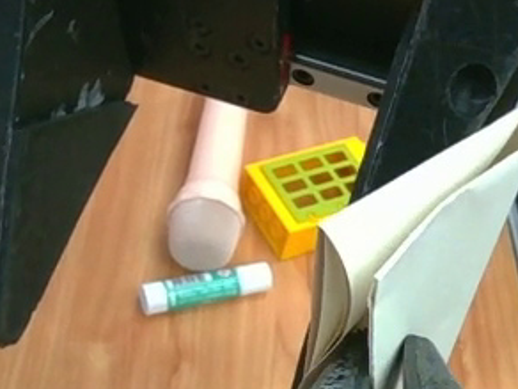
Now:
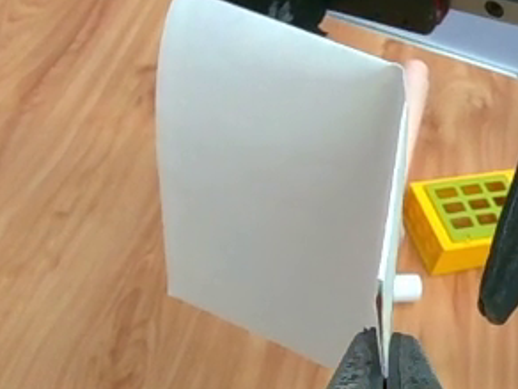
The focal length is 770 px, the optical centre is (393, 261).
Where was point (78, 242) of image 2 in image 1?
out of view
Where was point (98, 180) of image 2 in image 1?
out of view
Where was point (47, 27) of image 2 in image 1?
out of view
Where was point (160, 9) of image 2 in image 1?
out of view
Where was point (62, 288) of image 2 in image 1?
out of view
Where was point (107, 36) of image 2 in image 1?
out of view
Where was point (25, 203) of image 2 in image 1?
out of view
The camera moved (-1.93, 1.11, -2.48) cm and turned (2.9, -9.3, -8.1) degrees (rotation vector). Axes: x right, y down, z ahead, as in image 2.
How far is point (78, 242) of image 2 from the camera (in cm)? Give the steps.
Same point in image 1: out of view, so can't triangulate
Depth by eye ≈ 50.2 cm
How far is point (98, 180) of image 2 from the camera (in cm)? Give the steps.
Same point in image 1: out of view, so can't triangulate
Depth by eye ≈ 53.7 cm
